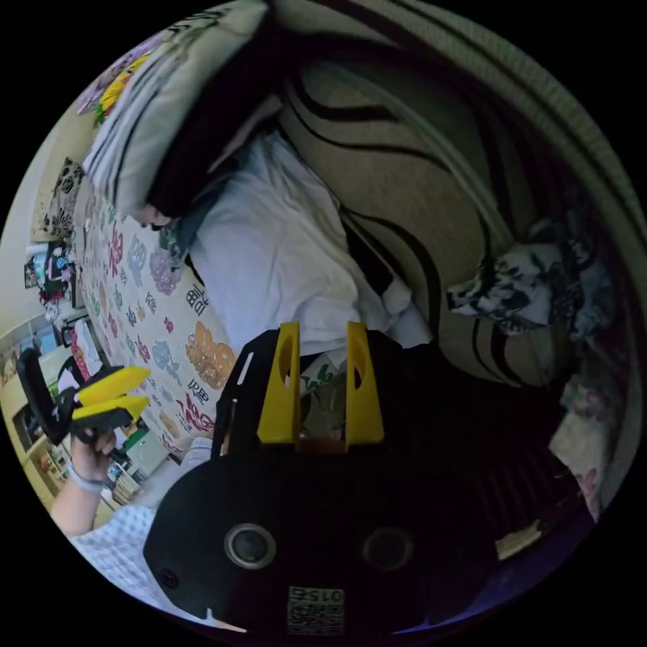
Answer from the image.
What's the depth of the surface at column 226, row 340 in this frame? 0.384 m.
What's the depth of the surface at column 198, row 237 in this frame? 0.243 m.
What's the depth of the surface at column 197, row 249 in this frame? 0.253 m.
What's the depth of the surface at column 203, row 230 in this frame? 0.236 m.
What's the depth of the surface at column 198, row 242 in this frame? 0.248 m.
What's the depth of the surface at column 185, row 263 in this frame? 0.345 m.
